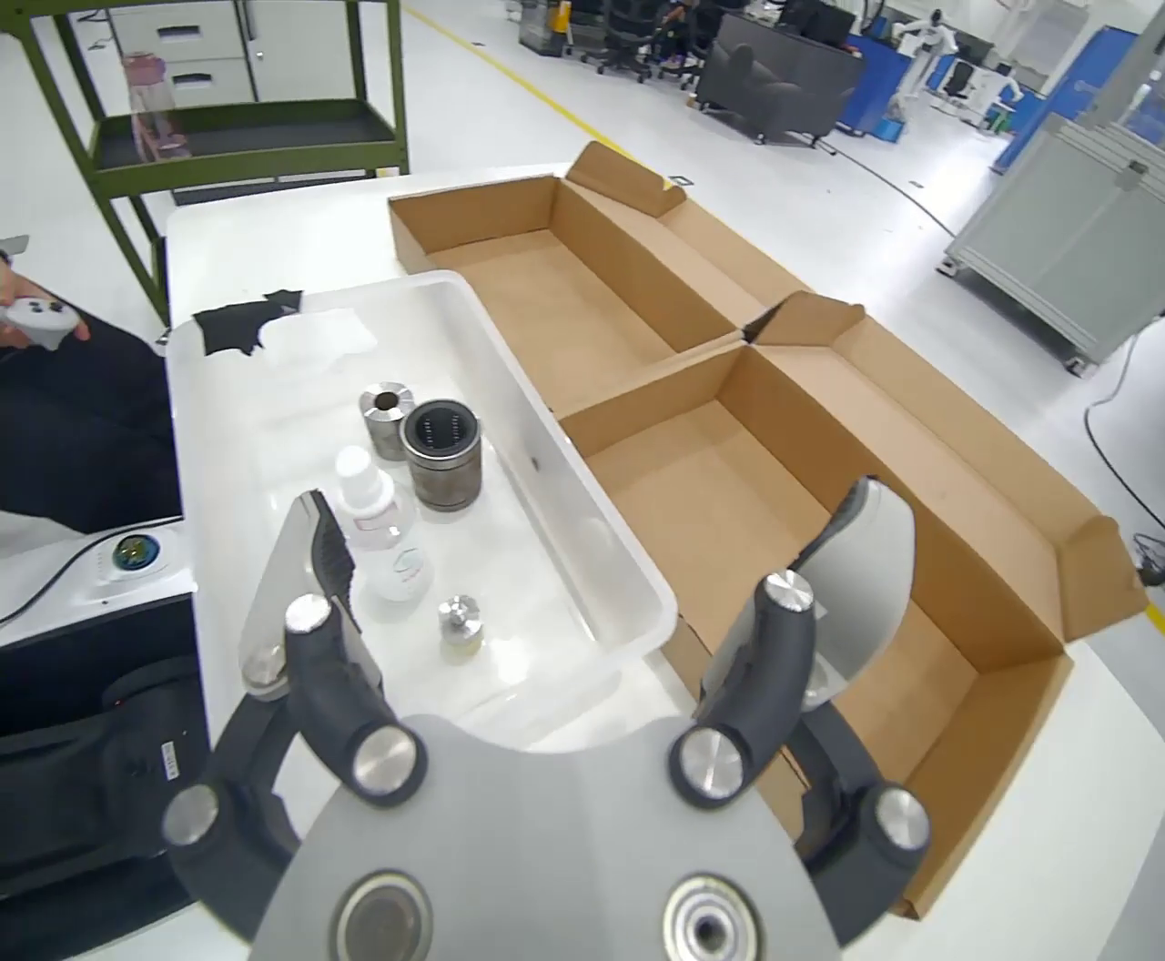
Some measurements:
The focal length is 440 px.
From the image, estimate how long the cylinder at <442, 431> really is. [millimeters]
approx. 80 mm
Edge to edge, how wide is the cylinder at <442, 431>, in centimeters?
approx. 4.7 cm
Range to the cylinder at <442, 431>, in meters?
approx. 0.308 m
